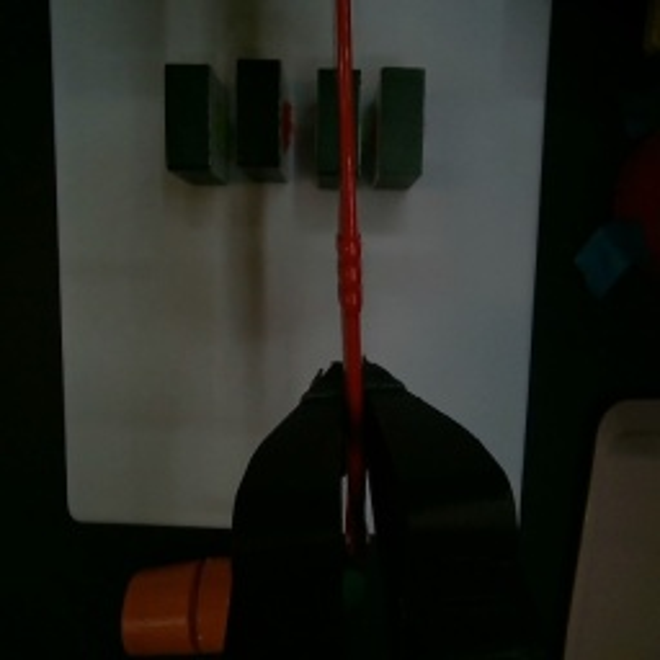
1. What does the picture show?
A dark gripper holds a thin red stick over a white board with four dark green blocks standing in a row, with an orange object nearby.
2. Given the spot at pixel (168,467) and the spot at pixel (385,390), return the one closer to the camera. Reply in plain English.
The spot at pixel (385,390), by the look of it.
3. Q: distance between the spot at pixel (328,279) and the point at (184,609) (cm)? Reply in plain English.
Estimated: 16 cm.
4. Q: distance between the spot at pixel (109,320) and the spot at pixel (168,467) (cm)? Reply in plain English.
My estimate is 8 cm.
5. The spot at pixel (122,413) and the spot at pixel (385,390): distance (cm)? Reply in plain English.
My estimate is 20 cm.
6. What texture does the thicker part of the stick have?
Raised rings or ridges
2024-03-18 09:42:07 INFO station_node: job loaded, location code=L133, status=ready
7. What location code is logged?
L133
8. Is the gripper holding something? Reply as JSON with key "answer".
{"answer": "yes"}
